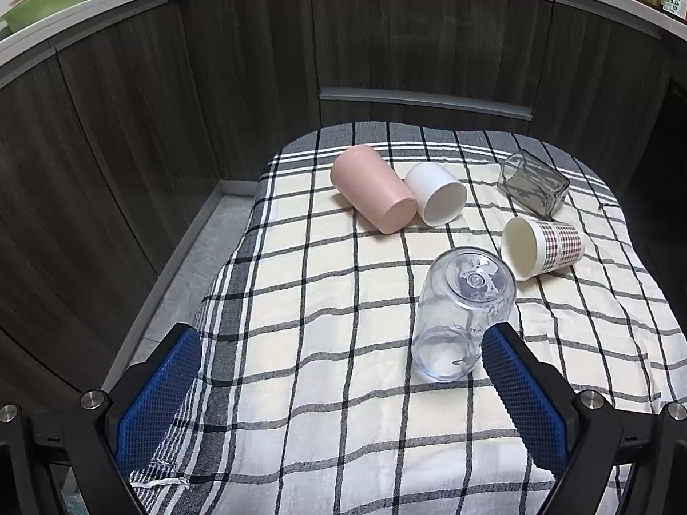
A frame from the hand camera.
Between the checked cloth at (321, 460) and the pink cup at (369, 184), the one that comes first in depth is the checked cloth.
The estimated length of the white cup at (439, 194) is 8.4 centimeters.
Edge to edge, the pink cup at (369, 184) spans 6.6 centimeters.
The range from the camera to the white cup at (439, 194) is 41.1 centimeters.
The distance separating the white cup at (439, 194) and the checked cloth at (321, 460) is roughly 31.5 centimeters.
